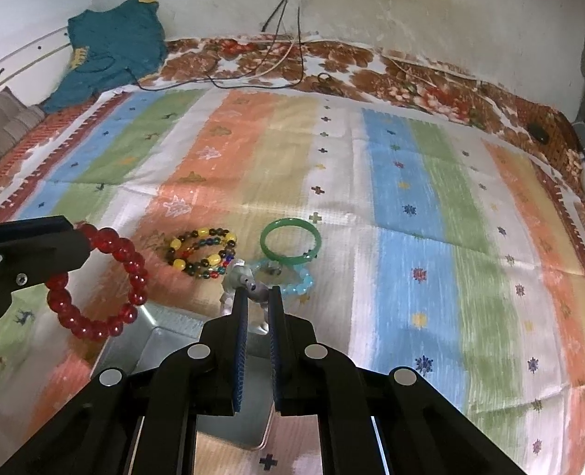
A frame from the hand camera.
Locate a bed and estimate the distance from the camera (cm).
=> (425, 186), 44 cm
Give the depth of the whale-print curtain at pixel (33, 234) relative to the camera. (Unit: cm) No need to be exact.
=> not in view
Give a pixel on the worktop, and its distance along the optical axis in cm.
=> not in frame
